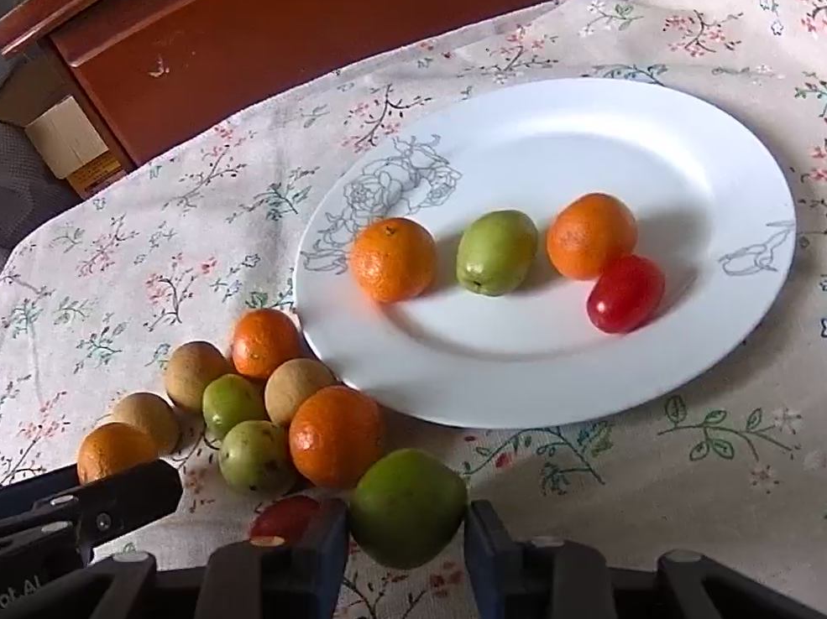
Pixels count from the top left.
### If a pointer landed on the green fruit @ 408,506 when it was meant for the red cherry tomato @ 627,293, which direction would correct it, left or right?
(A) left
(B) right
(B)

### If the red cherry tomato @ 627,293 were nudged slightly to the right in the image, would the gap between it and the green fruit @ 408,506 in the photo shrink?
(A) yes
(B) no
(B)

